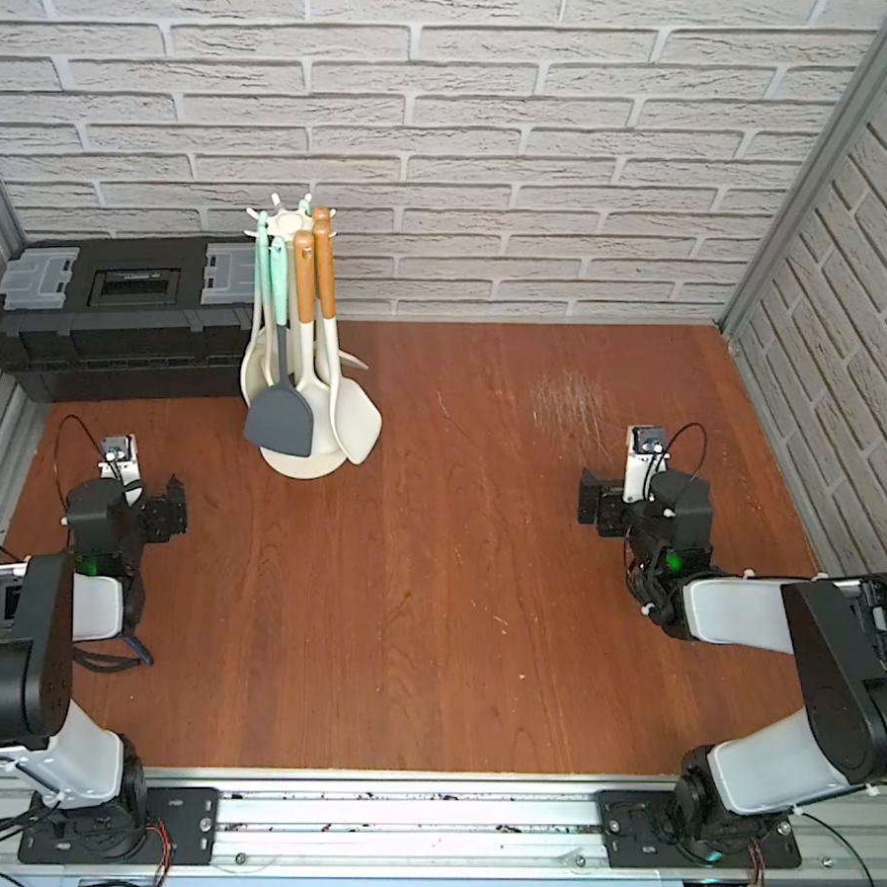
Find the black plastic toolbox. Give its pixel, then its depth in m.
(71, 320), 0.985 m
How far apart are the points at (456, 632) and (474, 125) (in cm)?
67.8
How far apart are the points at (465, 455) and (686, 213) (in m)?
0.512
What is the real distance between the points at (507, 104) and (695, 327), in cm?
54.2
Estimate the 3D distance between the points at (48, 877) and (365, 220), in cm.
91.8
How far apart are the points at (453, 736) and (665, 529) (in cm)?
33.5
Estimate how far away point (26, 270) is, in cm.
105.3
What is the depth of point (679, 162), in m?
1.044
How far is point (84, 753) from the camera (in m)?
0.592
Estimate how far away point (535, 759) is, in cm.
80.6
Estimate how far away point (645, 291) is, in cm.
123.4
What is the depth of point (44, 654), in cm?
46.9
